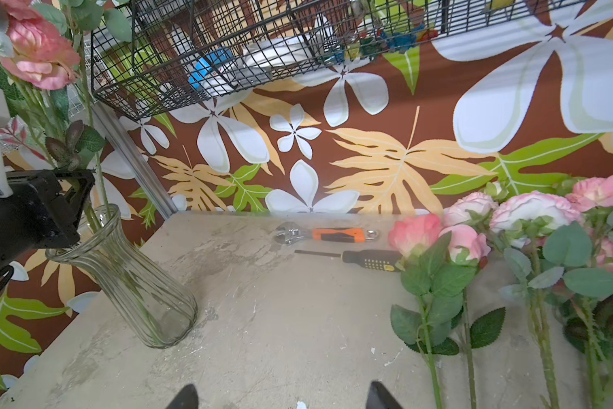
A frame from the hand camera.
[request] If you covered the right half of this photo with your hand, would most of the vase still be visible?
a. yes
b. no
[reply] a
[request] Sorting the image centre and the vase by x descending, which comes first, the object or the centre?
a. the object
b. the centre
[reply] b
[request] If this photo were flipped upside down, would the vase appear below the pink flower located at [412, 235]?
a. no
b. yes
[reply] a
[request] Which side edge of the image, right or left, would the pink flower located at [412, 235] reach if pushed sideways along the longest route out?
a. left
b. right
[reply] a
